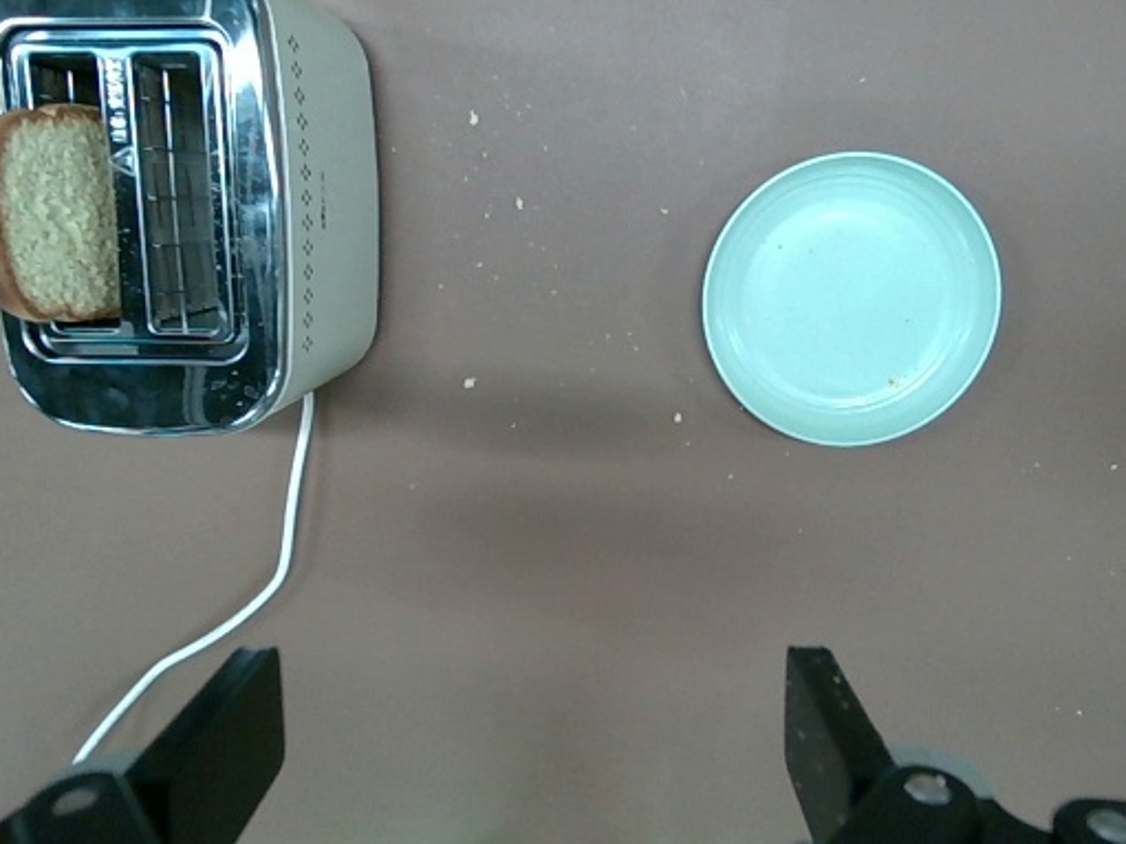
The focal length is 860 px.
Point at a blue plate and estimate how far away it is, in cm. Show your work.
Position in the image: (851, 294)
Edge pixels: (704, 298), (999, 298)
Size in the image = 999 - 704 = 295 px
True size ~ 19.7 cm
Depth = focal length * true size / size in the image = 860 * 19.7 / 295 = 57.4 cm
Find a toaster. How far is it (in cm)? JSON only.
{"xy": [228, 89], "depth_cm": 40.8}
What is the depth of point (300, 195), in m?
0.442
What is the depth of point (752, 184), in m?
0.580
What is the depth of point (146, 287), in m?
0.428
